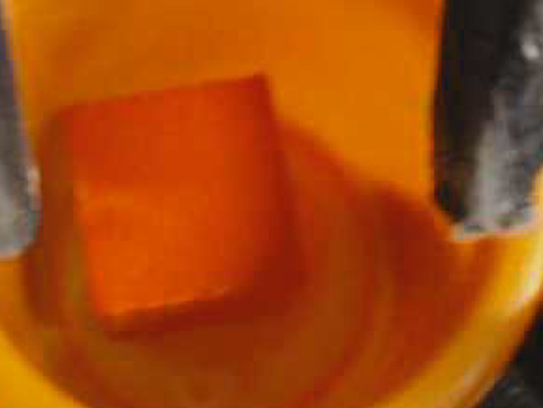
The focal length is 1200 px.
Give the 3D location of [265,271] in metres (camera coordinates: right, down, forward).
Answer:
(-0.001, 0.006, 0.113)

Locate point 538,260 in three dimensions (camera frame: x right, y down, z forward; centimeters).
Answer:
(2.1, 0.4, 9.7)

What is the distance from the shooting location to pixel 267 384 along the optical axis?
0.121m

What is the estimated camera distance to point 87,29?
0.373 ft

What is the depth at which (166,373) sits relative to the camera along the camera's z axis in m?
0.122

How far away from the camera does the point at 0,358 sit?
0.091 meters

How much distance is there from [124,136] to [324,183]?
23 millimetres

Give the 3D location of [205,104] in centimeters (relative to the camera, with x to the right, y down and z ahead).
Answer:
(-0.6, -1.0, 11.6)

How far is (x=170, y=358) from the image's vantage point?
122 mm

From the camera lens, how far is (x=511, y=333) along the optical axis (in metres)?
0.096

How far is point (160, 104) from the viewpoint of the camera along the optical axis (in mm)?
116

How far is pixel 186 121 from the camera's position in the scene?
11.6cm

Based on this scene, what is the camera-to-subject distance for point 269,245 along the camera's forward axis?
0.375 ft
